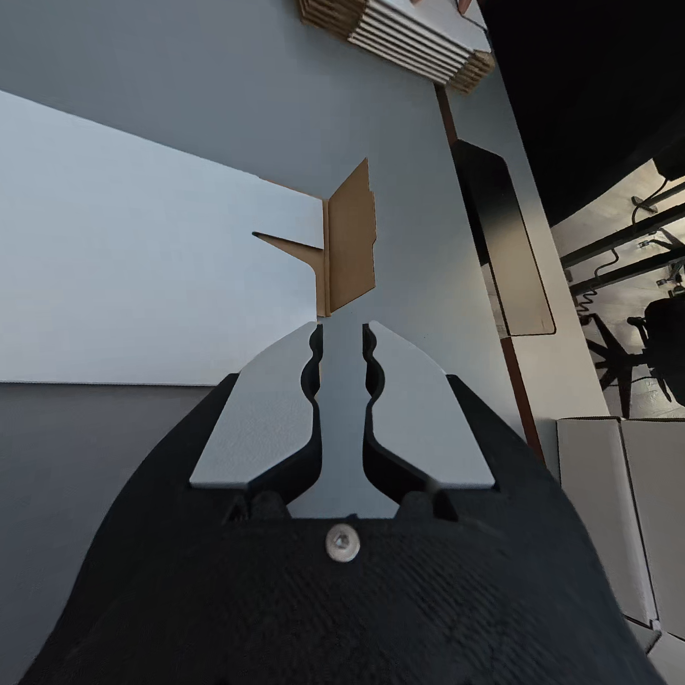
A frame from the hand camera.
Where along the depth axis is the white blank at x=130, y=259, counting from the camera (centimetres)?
16.4 centimetres
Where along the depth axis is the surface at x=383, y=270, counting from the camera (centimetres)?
25.0 centimetres
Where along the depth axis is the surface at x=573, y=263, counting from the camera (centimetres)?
164.3 centimetres
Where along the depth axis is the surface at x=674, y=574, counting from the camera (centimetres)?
21.3 centimetres
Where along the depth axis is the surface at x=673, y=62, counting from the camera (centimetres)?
35.7 centimetres
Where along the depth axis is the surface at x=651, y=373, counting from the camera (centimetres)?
204.4 centimetres
